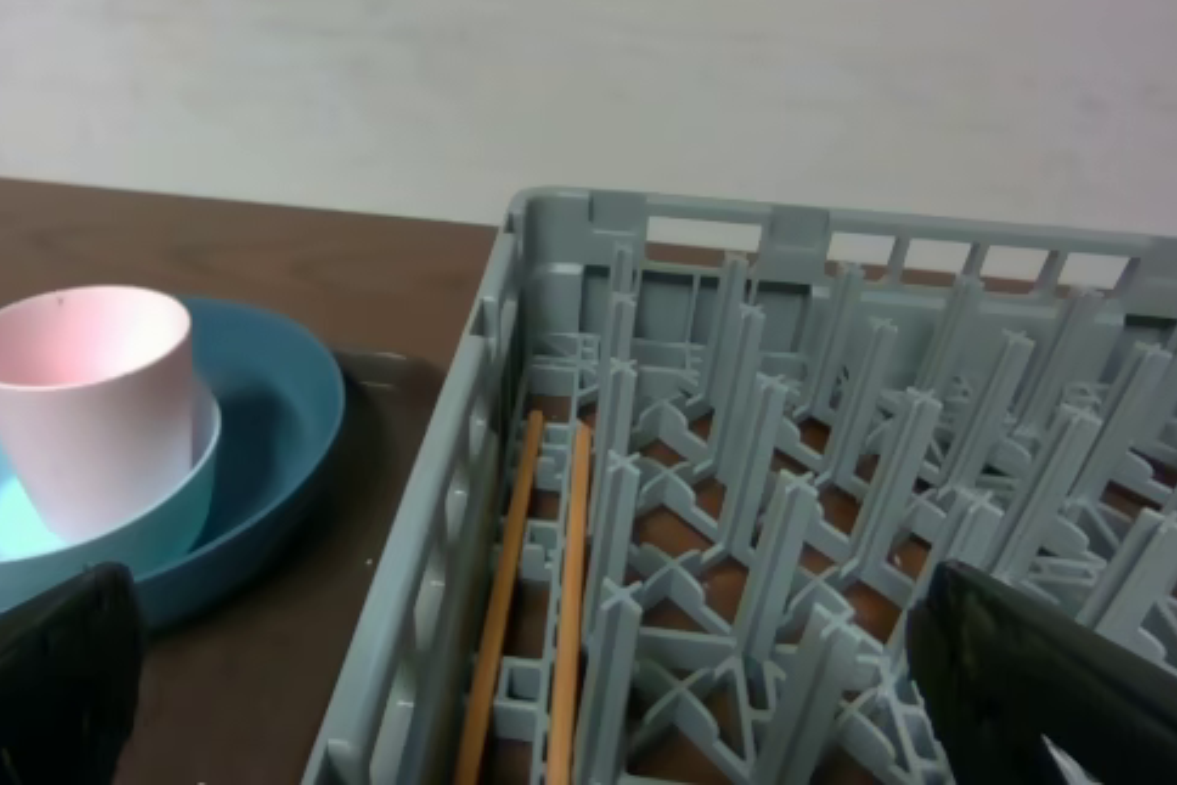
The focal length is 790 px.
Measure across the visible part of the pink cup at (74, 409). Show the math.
True size ≈ 7.1 cm
Edge pixels: (4, 446), (191, 348)
Size in the image = sqrt((191 - 4)^2 + (446 - 348)^2) = 211 px
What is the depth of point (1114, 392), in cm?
33.5
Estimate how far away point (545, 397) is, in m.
0.41
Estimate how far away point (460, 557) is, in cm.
24.5
